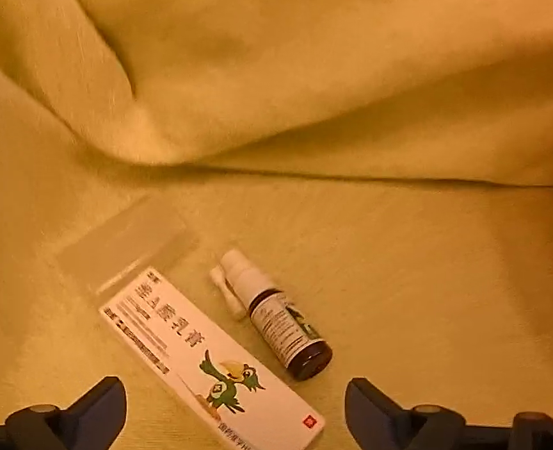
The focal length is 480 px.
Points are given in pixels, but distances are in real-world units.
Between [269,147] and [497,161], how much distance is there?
15.4 cm

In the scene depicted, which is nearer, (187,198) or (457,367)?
(457,367)

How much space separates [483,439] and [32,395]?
0.769 ft

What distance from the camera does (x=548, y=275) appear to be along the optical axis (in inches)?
10.49

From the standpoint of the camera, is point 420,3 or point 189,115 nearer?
point 420,3

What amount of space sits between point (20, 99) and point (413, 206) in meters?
0.248

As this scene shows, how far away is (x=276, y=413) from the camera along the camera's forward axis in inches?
8.47

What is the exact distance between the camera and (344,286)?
26.7cm

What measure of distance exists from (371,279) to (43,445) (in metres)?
0.218

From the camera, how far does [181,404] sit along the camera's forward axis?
0.735ft

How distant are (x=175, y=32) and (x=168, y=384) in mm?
200

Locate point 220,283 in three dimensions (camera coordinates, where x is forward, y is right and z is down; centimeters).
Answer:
(26.8, -3.2, 3.3)

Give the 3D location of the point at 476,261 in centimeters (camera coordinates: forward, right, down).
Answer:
(27.5, 12.2, 1.9)

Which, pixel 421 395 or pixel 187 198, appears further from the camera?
pixel 187 198

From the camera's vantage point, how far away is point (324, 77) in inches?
10.54

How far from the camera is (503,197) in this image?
30.5 centimetres

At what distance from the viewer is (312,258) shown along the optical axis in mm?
281

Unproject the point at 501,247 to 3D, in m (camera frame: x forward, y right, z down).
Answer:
(0.280, 0.142, 0.011)

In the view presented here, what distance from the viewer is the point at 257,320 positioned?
0.802 feet

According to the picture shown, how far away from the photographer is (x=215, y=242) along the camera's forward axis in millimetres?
292

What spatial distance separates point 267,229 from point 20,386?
175 mm
